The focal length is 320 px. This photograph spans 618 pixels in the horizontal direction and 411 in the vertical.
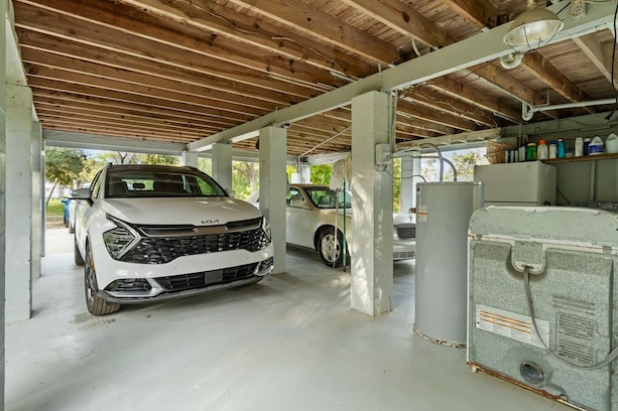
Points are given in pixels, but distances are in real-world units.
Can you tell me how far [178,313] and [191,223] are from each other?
3.13ft

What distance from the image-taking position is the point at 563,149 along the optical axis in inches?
191

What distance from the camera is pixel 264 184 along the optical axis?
192 inches

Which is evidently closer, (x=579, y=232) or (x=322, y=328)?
(x=579, y=232)

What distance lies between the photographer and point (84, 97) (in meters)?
4.69

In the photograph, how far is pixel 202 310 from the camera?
3.25m

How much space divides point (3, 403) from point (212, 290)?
5.12ft

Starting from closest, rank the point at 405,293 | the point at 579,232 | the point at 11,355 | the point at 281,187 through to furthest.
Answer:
the point at 579,232, the point at 11,355, the point at 405,293, the point at 281,187

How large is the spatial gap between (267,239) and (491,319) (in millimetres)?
2220

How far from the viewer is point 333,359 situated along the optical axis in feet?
7.61

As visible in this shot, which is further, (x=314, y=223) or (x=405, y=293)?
(x=314, y=223)

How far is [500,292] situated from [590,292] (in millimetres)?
444

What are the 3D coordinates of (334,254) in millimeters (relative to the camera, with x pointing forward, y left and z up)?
(5102, -402, -780)

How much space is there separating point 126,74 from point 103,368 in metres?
3.21

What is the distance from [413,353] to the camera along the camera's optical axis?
95.6 inches

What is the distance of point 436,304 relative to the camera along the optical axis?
263 cm

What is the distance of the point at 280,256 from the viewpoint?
4863mm

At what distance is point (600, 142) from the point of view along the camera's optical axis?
446 cm

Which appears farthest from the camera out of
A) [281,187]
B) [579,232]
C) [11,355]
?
[281,187]

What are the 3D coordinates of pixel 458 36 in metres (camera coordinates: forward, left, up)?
(2.86, -1.34, 1.51)

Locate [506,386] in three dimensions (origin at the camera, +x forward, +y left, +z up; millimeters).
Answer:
(1999, -1238, -1134)

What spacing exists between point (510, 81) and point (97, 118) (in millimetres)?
6610

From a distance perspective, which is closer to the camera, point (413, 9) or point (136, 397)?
point (136, 397)
